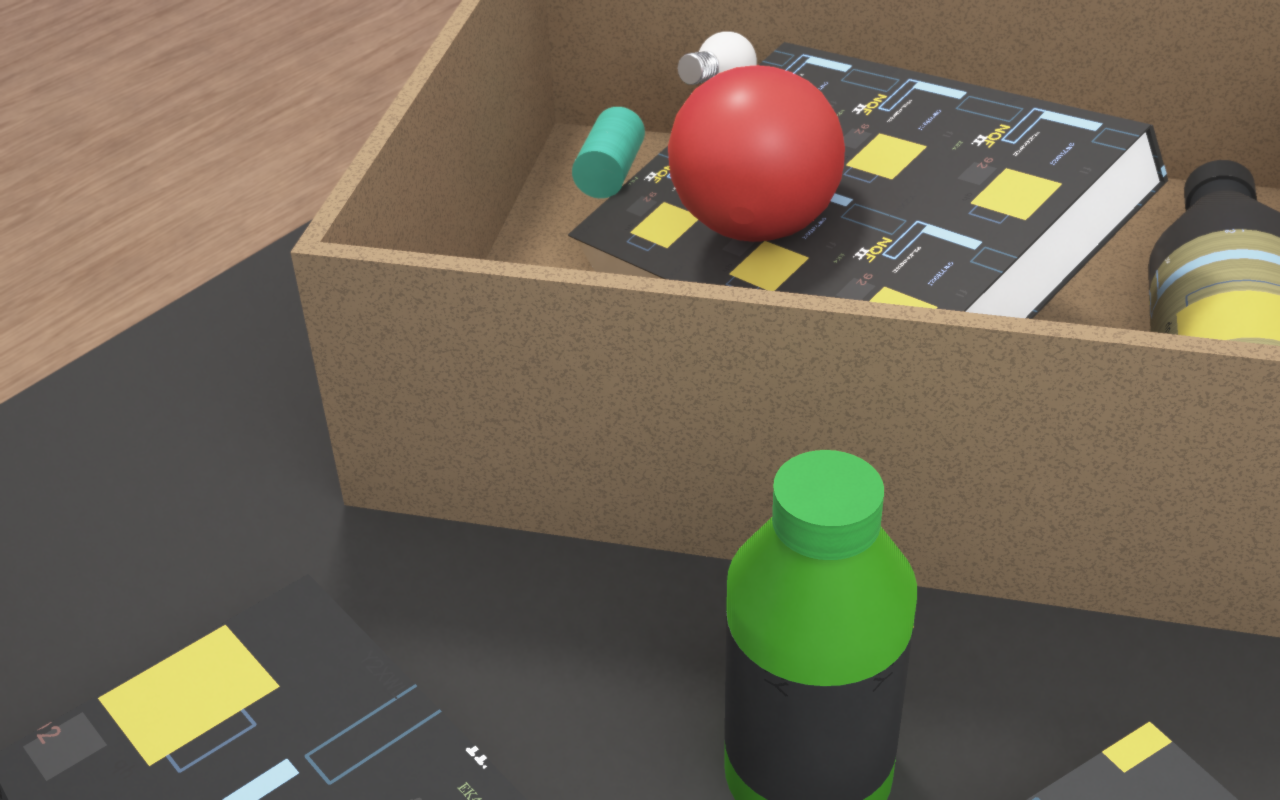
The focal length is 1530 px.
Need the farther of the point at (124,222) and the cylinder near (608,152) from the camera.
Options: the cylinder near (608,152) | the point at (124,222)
the point at (124,222)

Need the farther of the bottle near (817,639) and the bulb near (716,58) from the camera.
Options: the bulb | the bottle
the bulb

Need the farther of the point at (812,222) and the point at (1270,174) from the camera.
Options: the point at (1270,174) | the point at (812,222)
the point at (1270,174)

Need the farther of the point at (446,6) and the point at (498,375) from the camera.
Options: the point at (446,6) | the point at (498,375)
the point at (446,6)

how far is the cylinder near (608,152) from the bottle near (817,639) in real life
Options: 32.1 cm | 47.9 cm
32.1 cm

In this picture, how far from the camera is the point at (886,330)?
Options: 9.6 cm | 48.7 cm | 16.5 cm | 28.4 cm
48.7 cm

